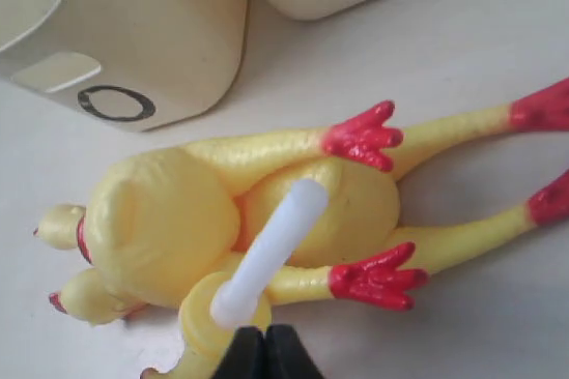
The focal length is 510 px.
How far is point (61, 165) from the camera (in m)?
0.535
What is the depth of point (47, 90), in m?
0.384
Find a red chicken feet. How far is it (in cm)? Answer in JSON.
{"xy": [373, 282], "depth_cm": 19.8}
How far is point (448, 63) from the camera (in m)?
0.297
